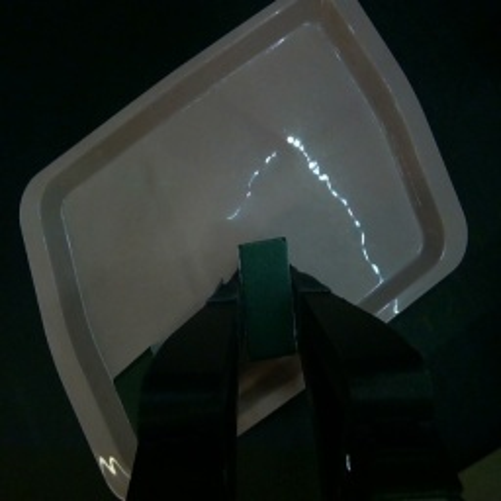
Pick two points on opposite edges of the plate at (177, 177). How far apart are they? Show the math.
Actual span ≈ 21.7 cm
Edges: (52, 349), (417, 103)
Span in pixels = √((417 - 52)² + (349 - 103)²) = 440 px
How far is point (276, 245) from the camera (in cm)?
12.8
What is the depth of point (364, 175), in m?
0.17
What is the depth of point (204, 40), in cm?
18.9
